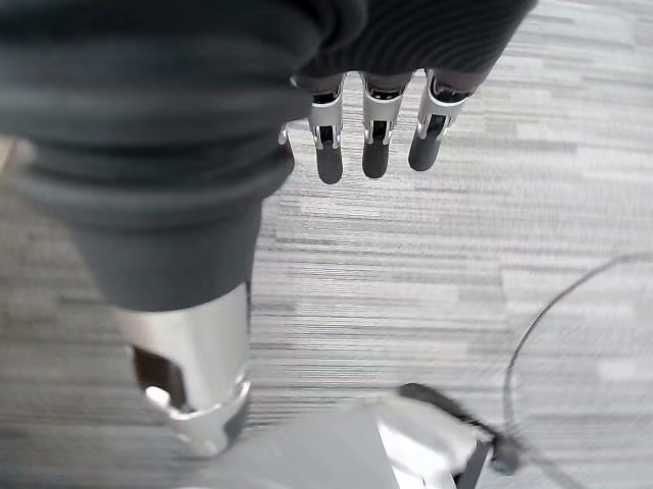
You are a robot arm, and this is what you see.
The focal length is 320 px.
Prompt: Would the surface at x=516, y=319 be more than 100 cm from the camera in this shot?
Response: No

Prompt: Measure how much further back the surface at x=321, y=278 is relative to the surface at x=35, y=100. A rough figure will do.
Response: About 51 cm

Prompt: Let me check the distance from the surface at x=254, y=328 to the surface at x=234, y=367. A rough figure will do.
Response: About 45 cm

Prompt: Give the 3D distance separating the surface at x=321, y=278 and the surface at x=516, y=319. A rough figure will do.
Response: About 33 cm

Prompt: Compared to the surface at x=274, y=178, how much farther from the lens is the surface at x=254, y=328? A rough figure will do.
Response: About 46 cm

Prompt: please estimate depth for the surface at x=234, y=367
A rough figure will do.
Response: About 8 cm

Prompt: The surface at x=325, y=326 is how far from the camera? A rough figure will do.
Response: About 53 cm

